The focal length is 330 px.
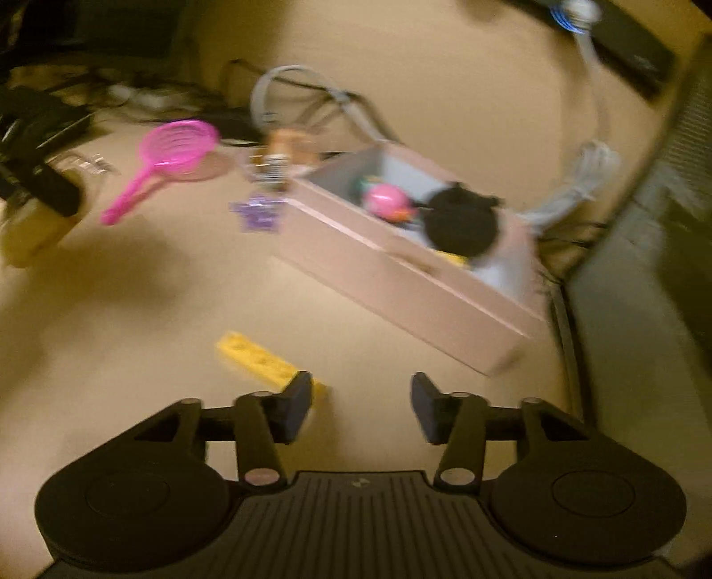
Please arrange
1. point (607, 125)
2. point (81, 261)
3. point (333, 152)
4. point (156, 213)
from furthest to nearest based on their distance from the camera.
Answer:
point (333, 152), point (607, 125), point (156, 213), point (81, 261)

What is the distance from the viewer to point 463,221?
12.41 inches

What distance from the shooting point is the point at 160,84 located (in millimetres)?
402

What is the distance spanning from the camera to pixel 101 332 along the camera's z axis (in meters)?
0.162

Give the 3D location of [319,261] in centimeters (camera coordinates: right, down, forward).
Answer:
(-3.1, -2.9, 24.7)

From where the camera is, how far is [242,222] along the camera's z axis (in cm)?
27.9

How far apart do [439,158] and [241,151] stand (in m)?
0.255

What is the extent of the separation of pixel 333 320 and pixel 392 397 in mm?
69

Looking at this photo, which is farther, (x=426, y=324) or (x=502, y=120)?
(x=502, y=120)

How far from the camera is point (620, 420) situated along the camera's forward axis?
17.0 cm

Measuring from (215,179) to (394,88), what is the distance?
0.247 meters

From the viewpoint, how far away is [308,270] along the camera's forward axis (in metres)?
0.257

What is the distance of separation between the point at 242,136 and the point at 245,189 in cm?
13.5

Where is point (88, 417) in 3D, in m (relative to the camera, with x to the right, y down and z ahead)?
(-0.148, 0.063, 0.127)

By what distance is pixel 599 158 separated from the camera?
0.273 meters

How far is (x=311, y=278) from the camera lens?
0.259 m

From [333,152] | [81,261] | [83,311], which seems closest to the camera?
[83,311]

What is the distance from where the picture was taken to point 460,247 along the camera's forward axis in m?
0.325

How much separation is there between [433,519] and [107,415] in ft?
0.576

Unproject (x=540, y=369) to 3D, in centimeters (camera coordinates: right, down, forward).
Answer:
(17.1, 6.6, 28.3)

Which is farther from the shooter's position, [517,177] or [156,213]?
[517,177]

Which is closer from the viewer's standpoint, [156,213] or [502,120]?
[156,213]

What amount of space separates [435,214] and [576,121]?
231mm
